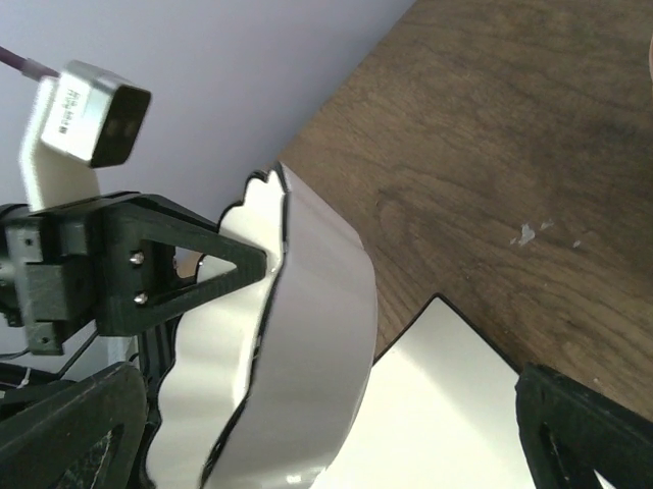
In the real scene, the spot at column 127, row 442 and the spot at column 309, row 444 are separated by 5.2 centimeters, point to point.
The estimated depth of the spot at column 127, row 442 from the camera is 8.7 centimeters.
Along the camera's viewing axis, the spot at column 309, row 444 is 11.7 centimeters out.
